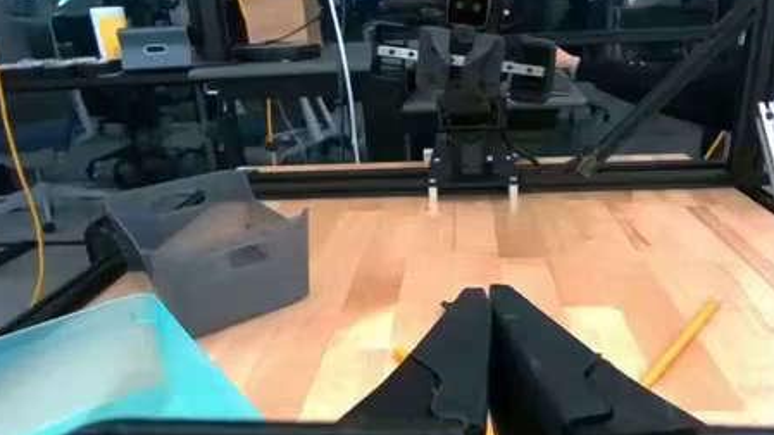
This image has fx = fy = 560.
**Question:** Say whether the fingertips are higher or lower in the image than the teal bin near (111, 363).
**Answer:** Higher

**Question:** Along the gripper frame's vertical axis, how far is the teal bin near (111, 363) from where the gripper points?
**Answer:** 0.169 meters down

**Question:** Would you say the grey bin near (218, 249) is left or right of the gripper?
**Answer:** Left

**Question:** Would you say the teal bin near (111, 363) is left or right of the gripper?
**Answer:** Left

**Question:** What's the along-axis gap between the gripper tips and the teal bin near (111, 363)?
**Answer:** Approximately 0.223 meters

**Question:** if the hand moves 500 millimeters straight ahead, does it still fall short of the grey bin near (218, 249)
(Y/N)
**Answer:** N

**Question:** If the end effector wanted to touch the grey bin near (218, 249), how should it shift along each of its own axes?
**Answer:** 0.181 meters left; 0.117 meters down; 0.300 meters forward

